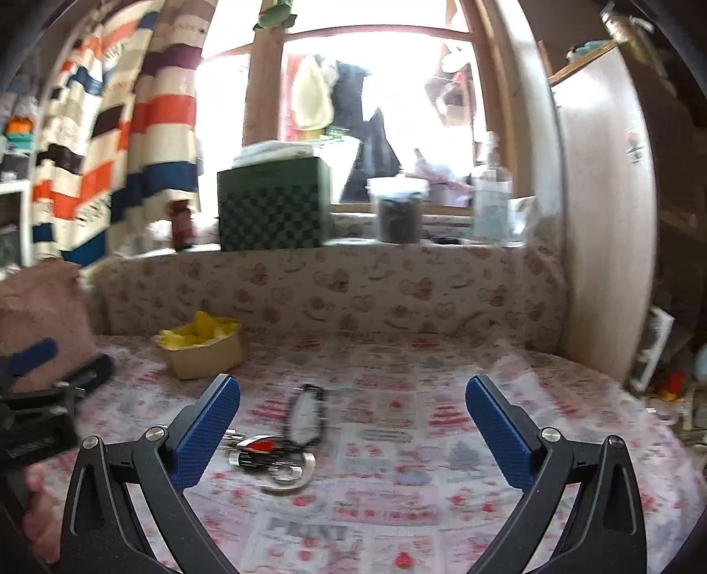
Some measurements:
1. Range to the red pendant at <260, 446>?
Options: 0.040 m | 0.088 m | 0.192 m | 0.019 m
0.192 m
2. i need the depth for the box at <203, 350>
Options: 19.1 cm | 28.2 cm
28.2 cm
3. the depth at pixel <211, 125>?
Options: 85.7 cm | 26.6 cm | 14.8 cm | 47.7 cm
47.7 cm
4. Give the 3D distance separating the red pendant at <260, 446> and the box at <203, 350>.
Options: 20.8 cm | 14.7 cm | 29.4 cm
14.7 cm
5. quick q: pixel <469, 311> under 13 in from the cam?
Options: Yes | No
No
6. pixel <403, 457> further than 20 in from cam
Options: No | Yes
No
